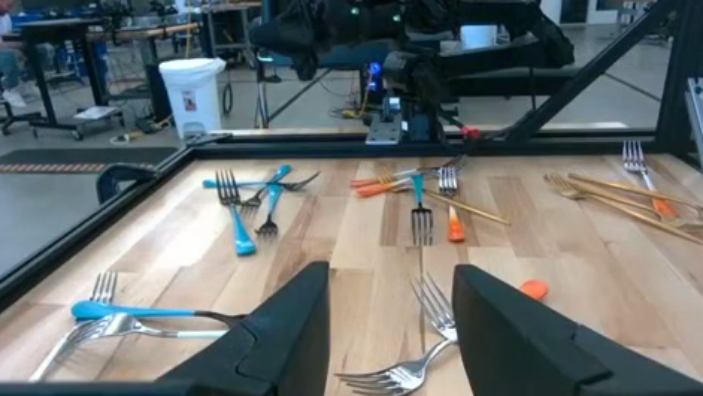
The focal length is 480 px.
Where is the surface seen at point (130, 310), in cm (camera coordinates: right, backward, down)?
(-18.1, -39.3, 9.2)

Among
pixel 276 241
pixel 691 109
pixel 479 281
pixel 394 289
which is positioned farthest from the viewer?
pixel 691 109

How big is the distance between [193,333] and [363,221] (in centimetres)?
23.3

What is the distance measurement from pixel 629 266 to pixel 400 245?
8.16 inches

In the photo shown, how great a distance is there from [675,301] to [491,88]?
762mm

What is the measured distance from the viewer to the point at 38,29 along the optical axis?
3.584 metres

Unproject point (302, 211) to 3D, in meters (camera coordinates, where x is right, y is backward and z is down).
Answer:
(-0.059, -0.576, 0.016)

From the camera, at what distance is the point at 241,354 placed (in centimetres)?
6.5

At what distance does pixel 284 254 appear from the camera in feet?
1.581

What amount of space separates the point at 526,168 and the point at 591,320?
33.9 centimetres

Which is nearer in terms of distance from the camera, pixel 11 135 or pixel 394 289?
pixel 394 289

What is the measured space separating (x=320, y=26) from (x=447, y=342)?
0.412m

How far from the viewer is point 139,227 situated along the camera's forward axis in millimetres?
556

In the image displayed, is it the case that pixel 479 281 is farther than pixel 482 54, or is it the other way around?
pixel 482 54

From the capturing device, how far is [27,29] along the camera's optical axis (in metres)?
3.544

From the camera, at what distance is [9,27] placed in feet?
11.987

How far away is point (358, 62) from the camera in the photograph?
2.404ft

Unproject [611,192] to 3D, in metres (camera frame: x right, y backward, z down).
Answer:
(0.309, -0.574, -0.007)

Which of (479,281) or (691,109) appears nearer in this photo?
(479,281)

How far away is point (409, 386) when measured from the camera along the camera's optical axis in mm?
311

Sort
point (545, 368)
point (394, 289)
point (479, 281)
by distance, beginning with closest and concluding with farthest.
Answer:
point (545, 368)
point (479, 281)
point (394, 289)

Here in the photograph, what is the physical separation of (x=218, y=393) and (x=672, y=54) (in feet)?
2.586

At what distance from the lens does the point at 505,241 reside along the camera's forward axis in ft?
1.591
